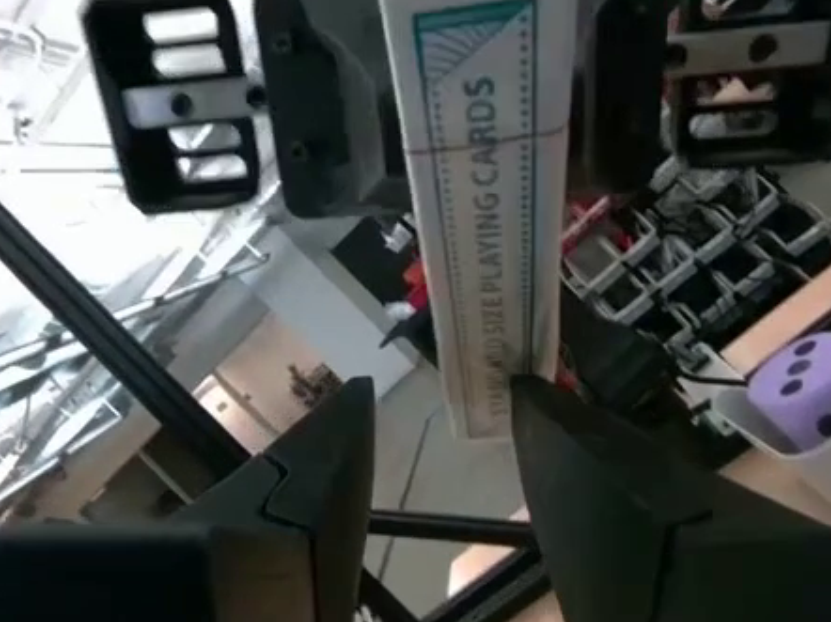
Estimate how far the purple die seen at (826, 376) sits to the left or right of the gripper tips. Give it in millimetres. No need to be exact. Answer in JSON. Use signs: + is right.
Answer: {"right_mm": 294}
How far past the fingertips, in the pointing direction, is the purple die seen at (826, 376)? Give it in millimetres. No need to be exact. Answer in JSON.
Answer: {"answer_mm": 275}
